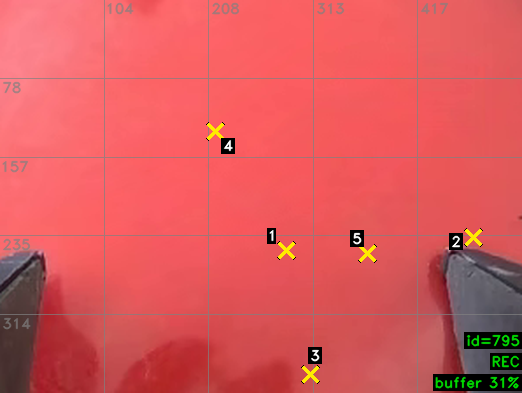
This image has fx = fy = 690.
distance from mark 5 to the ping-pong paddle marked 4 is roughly 0.040 metres
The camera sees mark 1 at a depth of 0.139 metres.
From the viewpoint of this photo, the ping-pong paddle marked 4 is 0.148 metres away.
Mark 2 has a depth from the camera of 0.142 metres.
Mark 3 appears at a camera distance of 0.131 metres.
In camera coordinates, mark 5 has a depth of 0.140 metres.
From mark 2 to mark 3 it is 0.043 metres.
